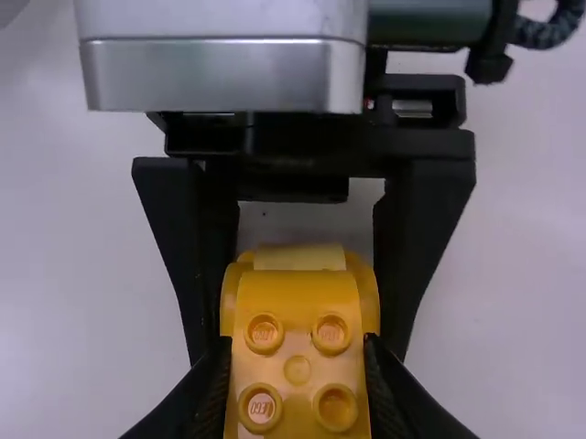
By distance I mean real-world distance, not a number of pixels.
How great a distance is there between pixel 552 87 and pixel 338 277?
0.241m

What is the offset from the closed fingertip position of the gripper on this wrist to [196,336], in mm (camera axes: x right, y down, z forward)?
(-33, 2, 24)

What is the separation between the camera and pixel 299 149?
0.102m

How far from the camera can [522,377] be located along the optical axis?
138 millimetres

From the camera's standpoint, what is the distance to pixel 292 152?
0.102 meters

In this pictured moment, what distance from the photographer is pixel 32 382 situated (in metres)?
0.140

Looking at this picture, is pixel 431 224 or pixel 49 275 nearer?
pixel 431 224

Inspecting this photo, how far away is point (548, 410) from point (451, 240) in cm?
7.6

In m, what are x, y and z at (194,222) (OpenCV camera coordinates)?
(-0.030, 0.000, 0.110)

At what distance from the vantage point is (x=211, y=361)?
0.077 meters

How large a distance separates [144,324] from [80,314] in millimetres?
30

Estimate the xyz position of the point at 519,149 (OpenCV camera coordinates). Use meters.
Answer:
(0.131, -0.043, 0.207)

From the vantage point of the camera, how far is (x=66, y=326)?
0.498 ft

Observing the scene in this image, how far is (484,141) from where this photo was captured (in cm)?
21.1

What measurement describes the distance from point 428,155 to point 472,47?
0.031 meters

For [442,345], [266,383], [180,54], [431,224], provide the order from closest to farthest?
[180,54] < [266,383] < [431,224] < [442,345]

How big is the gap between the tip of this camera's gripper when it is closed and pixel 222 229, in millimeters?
59

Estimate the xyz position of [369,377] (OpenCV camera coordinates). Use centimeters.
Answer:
(1.7, 3.5, 8.2)

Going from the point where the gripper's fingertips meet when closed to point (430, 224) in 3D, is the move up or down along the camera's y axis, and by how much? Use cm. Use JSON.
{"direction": "up", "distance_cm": 3.5}

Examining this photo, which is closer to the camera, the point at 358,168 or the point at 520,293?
the point at 358,168

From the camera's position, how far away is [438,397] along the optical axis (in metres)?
0.135

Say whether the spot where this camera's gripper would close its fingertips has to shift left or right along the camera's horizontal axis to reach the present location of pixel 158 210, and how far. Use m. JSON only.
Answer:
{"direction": "left", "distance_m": 0.042}

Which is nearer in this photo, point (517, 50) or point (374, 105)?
point (374, 105)

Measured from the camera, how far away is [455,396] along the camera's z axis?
135mm

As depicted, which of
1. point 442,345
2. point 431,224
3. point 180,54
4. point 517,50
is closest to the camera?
point 180,54

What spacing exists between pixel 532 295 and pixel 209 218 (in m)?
0.143

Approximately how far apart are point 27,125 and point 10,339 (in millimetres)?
144
